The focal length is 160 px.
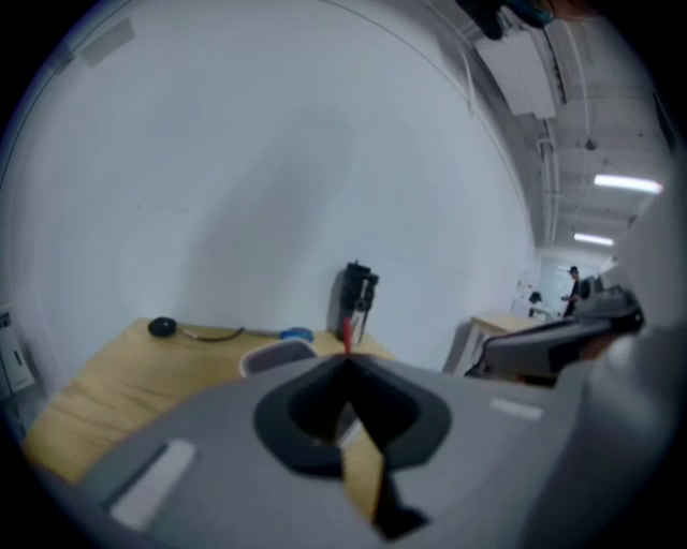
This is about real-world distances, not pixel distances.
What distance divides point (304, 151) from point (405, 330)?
25.61 inches

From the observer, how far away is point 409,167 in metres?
0.449

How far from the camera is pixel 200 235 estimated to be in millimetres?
255

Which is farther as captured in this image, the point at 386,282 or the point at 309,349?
the point at 386,282

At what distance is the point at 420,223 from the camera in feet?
1.674

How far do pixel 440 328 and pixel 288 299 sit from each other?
0.731 meters

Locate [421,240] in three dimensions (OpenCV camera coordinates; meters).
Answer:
(0.265, -0.119, 0.526)

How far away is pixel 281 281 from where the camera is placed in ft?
1.148

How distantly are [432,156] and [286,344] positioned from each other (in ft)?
2.420

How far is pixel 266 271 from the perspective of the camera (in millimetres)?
331

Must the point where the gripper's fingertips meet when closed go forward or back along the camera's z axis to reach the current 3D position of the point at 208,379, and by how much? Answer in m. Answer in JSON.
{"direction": "forward", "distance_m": 0.063}

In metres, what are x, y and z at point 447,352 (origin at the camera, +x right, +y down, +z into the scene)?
(0.617, 0.470, 0.830)

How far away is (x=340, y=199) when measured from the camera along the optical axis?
37.4 centimetres

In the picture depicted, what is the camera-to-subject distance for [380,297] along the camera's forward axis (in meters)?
0.486

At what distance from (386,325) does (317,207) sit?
0.423 meters

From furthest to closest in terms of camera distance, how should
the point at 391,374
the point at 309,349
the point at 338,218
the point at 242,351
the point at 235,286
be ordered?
the point at 338,218 → the point at 235,286 → the point at 242,351 → the point at 309,349 → the point at 391,374

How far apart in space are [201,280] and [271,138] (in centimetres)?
33.8

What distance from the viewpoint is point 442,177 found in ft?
1.745

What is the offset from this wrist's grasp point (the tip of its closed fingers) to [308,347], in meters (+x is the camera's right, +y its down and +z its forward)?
(-0.056, 0.043, 0.089)

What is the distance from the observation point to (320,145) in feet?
1.058

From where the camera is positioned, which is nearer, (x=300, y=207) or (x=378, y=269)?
(x=300, y=207)

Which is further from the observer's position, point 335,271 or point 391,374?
point 335,271

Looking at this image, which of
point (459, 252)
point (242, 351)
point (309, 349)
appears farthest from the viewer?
point (459, 252)

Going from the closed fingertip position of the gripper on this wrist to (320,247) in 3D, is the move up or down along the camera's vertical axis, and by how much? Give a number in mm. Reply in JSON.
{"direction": "up", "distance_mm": 119}

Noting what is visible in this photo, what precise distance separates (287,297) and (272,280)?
0.175 feet

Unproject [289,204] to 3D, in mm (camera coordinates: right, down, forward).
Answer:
(-121, -154, 324)

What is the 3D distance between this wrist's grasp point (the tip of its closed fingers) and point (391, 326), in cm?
47.1
